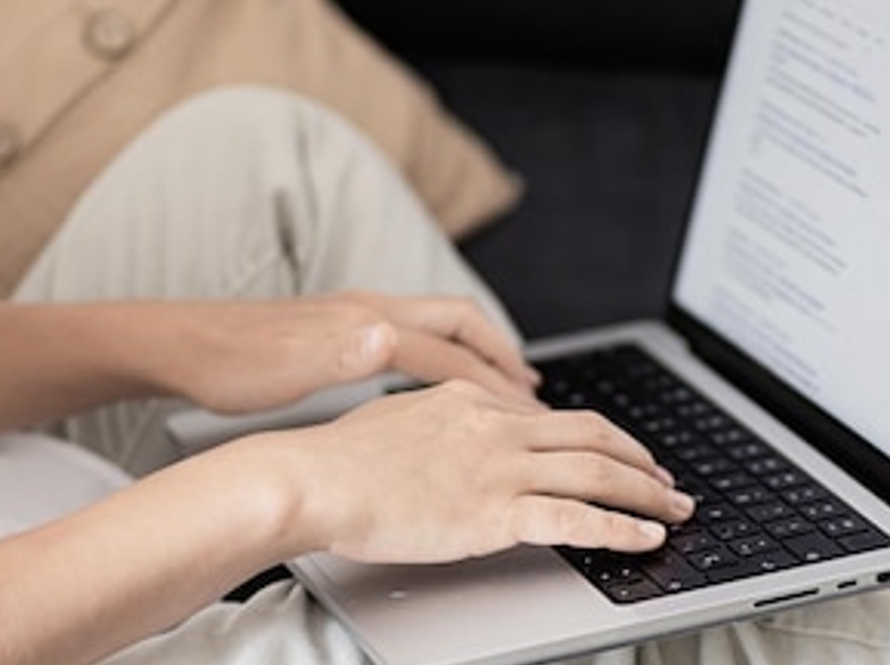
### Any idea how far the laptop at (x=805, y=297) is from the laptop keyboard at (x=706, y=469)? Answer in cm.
8.3 centimeters

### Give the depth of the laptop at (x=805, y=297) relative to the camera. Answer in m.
1.474 meters

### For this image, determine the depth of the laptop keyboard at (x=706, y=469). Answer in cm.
143.5 centimeters

